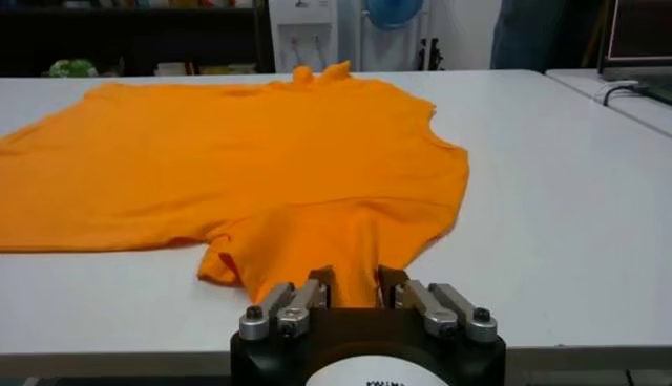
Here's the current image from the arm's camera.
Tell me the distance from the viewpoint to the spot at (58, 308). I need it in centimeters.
approximately 20.9 cm
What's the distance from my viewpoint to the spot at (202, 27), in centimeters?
approximately 182.6 cm
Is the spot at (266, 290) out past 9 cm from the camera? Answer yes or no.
yes
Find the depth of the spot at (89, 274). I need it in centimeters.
approximately 23.2 cm
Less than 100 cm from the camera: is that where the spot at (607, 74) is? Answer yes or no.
yes
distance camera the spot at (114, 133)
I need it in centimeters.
approximately 43.8 cm
